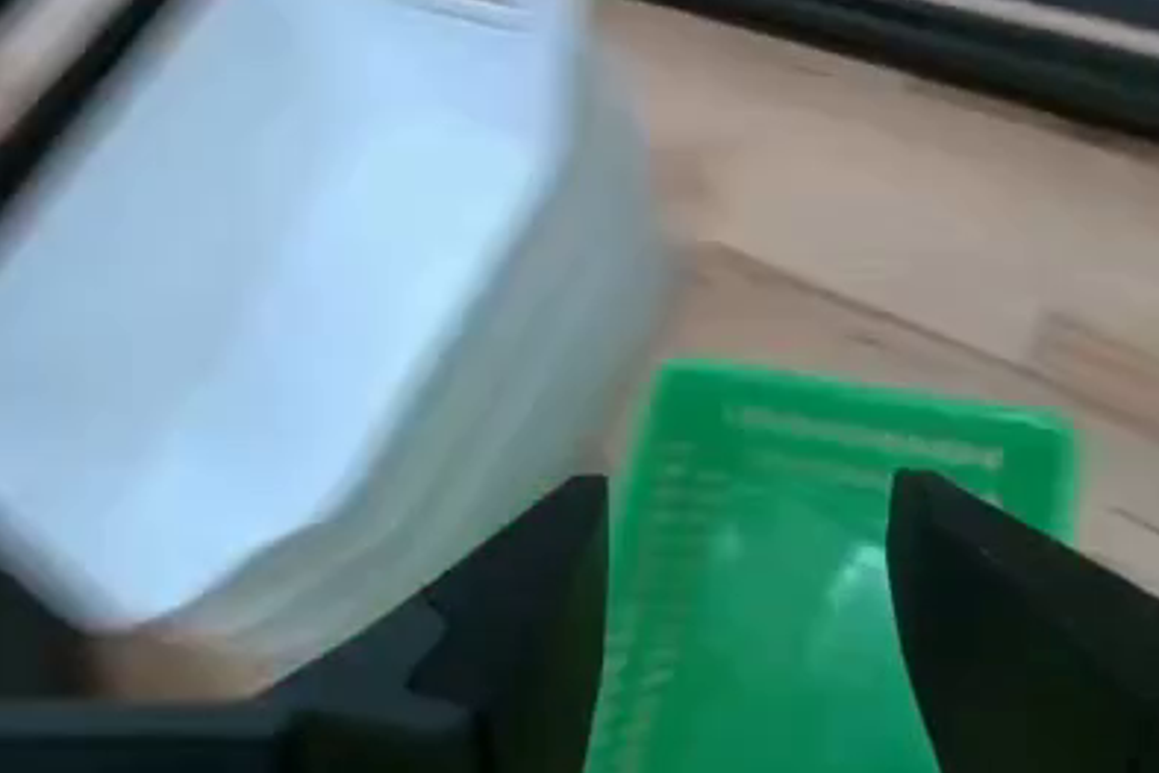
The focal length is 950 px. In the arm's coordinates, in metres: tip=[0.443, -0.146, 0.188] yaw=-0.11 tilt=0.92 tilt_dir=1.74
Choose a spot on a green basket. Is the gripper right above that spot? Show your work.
Green basket: at (757, 762)
Spot straight below the gripper: (929, 731)
Error right in the picture ≈ -0.049 m
Error up in the picture ≈ -0.007 m
Picture right, in the arm's axes = (cos(yaw), sin(yaw)) = (cos(-0.11), sin(-0.11)) = (0.994, -0.110)
Picture up, in the arm's axes = (-sin(yaw), cos(yaw)) = (0.110, 0.994)
Move = error right · picture right + error up · picture up = -0.049 · (0.994, -0.110) + (-0.007) · (0.110, 0.994) = (-0.049, -0.002) m
Target = tip + move = (0.443, -0.146) + (-0.049, -0.002) = (0.394, -0.148) m
Length of the move = √((-0.049)² + (-0.002)²) = 0.049 m
Lined up (within 0.02 m)? 0.049 ≥ 0.02, so no
